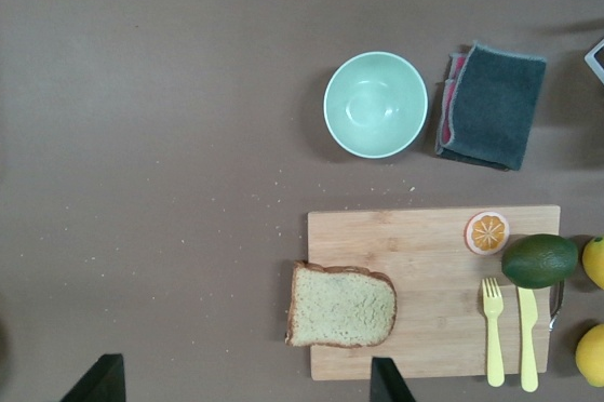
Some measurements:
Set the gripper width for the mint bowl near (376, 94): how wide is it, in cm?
~11.9 cm.
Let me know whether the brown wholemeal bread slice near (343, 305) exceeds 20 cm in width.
Nope.
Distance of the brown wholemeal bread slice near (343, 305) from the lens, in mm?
~548 mm.
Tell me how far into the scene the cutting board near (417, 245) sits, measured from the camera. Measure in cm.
~55.2 cm.
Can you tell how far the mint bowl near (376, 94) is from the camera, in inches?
~20.3 in.
